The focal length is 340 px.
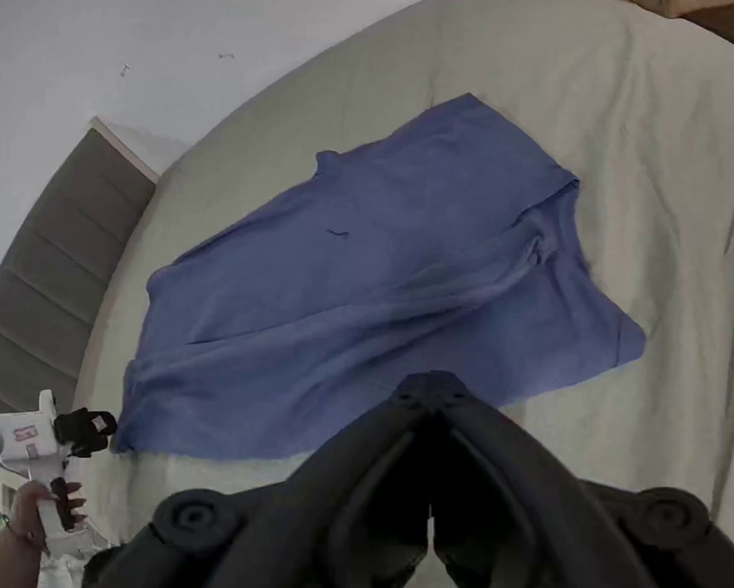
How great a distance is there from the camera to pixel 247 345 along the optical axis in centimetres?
32.8

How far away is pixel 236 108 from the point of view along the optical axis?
985 mm

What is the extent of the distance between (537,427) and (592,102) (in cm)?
31.3

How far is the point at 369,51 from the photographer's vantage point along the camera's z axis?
2.030 feet

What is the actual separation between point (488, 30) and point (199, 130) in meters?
1.03

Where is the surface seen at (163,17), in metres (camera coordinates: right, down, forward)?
(-0.666, -0.771, 0.687)

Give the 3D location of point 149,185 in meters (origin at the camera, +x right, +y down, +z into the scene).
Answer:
(-0.871, -0.376, 1.140)

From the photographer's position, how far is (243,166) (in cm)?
63.7

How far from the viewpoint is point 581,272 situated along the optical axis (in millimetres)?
210

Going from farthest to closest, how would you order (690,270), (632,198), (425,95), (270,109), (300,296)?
(270,109) > (425,95) > (300,296) > (632,198) > (690,270)

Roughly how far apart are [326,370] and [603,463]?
21.1cm

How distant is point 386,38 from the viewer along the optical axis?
2.037 ft

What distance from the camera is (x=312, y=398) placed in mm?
278

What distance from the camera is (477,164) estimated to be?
0.30 m

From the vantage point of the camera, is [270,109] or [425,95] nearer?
[425,95]

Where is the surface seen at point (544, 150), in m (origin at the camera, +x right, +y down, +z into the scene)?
(0.163, -0.131, 0.268)

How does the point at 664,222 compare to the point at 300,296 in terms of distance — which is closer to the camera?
the point at 664,222

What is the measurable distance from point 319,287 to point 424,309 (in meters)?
0.13

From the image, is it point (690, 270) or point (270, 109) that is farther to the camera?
point (270, 109)

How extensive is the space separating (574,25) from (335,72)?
0.51 m

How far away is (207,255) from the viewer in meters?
0.51

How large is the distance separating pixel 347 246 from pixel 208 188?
0.51 metres

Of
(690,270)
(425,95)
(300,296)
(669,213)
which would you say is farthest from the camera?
(425,95)
